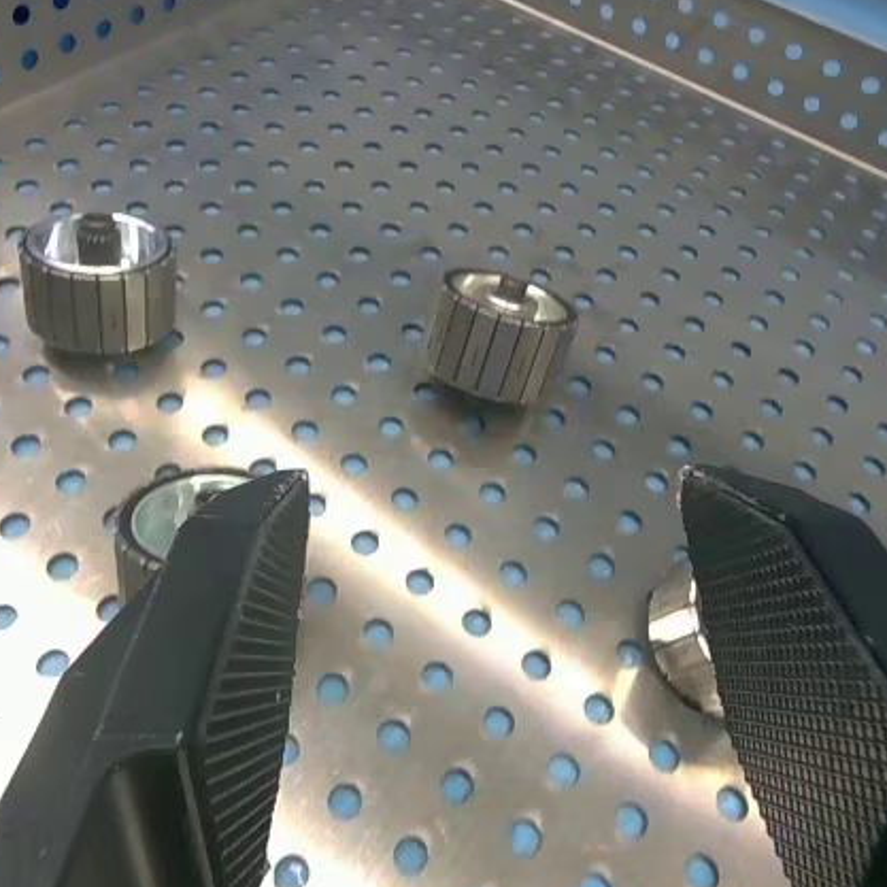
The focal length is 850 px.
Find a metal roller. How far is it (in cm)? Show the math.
Location: (503, 330)
Opposite edges: (433, 318), (561, 358)
Apparent size = √((561 - 433)² + (358 - 318)²) = 134 px
Real size ≈ 3.5 cm
Depth = focal length · real size / apparent size = 850 · 3.5 / 134 = 22.2 cm
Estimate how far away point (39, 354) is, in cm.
22.3
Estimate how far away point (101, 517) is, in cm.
19.5
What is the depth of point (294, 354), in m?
0.236
